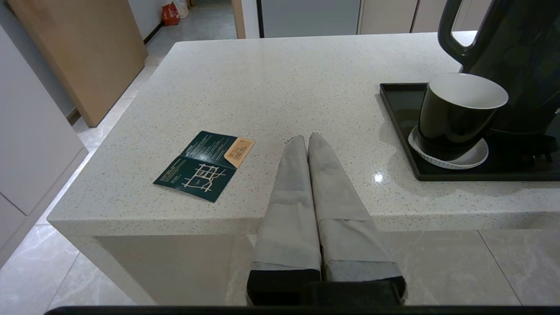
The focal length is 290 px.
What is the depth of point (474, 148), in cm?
40.4
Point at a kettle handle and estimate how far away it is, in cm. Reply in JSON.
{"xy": [453, 48], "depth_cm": 42.7}
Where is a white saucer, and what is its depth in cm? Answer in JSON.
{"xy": [475, 155], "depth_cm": 39.1}
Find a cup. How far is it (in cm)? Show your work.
Location: (463, 96)
Endpoints: (445, 160), (473, 75)
Size in pixels = sqrt((473 - 445)**2 + (160 - 75)**2) = 89 px
Physical size ~ 11.9 cm
Distance from the camera = focal length * physical size / size in pixels = 290 * 11.9 / 89 = 38.8 cm
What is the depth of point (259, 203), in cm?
36.3
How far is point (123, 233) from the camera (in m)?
0.372
